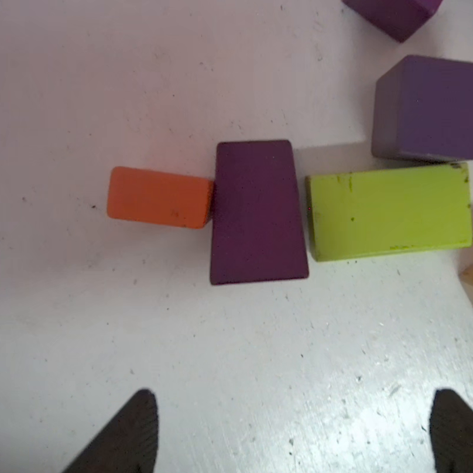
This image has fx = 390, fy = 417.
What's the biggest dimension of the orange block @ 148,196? Probably 3.1cm.
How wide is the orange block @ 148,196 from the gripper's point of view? 1.5cm, roughly.
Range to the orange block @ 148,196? Roughly 12.0cm.
